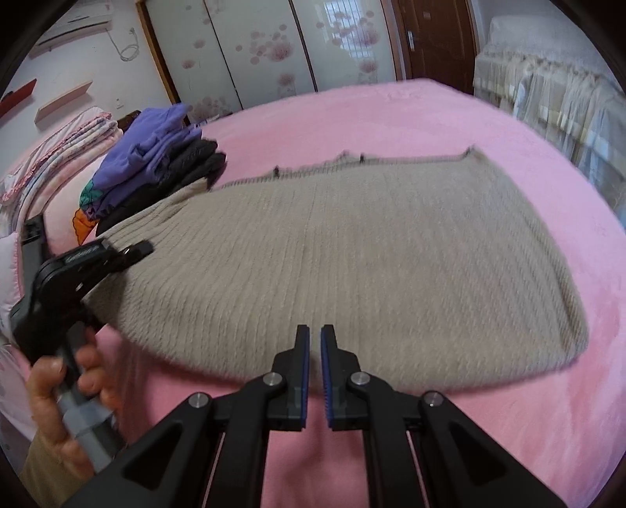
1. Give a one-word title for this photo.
Folding
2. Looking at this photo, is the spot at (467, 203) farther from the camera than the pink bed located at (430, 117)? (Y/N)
N
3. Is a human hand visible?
Yes, at the left
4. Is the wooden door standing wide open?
No, the wooden door looks closed.
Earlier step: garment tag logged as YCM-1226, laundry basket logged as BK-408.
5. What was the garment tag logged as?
The garment tag was logged as YCM-1226.
